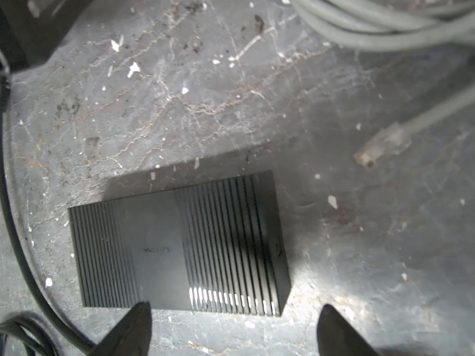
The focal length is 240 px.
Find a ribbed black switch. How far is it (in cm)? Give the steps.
Pixel: (180, 248)
Opposite edges: (169, 189), (189, 310)
Size in the image = √((189 - 169)² + (310 - 189)²) = 123 px
Actual size ≈ 6.5 cm
Depth = focal length × actual size / size in the image = 240 × 6.5 / 123 = 12.7 cm
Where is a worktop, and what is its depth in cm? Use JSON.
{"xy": [202, 73], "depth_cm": 15.3}
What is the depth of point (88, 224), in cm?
16.0
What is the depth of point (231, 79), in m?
0.146
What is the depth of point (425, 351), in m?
0.117
